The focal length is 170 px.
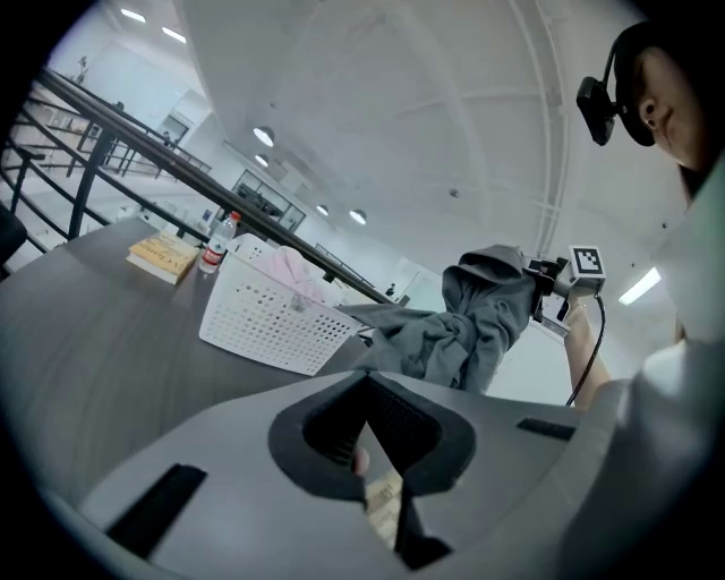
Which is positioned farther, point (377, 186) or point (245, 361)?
point (377, 186)

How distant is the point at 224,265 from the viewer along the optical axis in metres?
0.245

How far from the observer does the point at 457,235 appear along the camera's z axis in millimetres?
3936

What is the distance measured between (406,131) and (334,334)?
3.652 metres

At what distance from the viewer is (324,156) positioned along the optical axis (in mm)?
4128

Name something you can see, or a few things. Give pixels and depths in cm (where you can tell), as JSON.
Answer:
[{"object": "water bottle", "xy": [213, 252]}, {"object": "white perforated basket", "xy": [279, 322], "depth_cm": 33.2}, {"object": "grey garment", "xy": [477, 322]}, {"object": "yellow book", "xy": [162, 259]}]

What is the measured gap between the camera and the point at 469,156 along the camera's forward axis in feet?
7.109

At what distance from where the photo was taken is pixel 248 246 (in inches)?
17.20

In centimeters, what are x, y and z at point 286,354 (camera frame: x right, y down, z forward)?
(-18.7, 15.8, 37.1)

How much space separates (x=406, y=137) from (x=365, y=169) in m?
1.571

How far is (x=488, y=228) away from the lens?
125.69 inches

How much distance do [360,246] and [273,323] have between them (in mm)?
5801

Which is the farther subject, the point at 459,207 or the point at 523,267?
the point at 459,207

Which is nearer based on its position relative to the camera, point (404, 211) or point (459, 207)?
point (459, 207)

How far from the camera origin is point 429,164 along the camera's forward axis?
2.787m

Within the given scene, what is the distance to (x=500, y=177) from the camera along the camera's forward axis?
210.2cm

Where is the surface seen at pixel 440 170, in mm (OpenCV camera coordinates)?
(1437, -2247, 2763)

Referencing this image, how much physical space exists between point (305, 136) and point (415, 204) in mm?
3489
